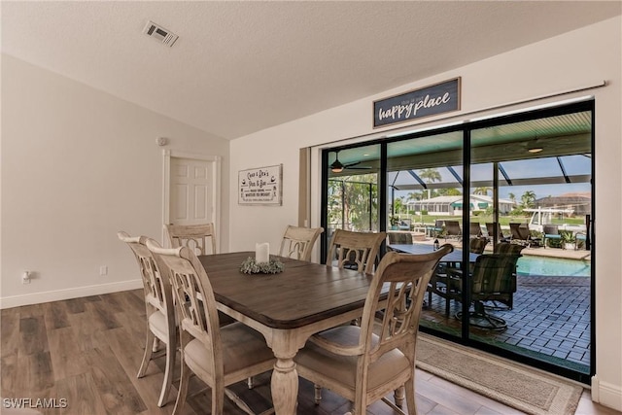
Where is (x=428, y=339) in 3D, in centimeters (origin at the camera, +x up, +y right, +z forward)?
(-121, 108, 289)

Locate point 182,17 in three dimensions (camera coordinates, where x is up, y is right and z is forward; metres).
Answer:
(1.55, -1.05, 2.57)

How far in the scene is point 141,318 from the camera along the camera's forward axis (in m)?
3.42

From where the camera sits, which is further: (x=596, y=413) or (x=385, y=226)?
(x=385, y=226)

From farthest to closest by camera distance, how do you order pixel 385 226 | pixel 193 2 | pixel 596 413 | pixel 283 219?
pixel 283 219 → pixel 385 226 → pixel 193 2 → pixel 596 413

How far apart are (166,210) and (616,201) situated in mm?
5027

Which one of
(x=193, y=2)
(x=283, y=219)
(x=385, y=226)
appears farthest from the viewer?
(x=283, y=219)

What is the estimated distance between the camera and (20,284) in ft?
12.5

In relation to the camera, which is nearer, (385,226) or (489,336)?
(489,336)

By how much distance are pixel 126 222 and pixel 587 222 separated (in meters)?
5.14

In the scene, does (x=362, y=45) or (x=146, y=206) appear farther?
(x=146, y=206)

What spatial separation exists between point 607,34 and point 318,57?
1.97 meters

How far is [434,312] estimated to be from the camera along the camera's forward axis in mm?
3057

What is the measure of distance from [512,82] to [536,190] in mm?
873

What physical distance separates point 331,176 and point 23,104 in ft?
12.6

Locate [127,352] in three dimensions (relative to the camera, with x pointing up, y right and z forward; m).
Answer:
(-1.21, -1.53, 2.62)

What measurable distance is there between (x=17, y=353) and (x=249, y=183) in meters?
3.26

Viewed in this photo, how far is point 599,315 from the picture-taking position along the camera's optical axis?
6.50 feet

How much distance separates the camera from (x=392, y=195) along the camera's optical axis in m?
3.36

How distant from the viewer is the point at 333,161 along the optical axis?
402 centimetres

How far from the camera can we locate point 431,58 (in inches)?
98.8

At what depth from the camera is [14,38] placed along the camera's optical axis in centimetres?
331

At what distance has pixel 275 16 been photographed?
2371 mm
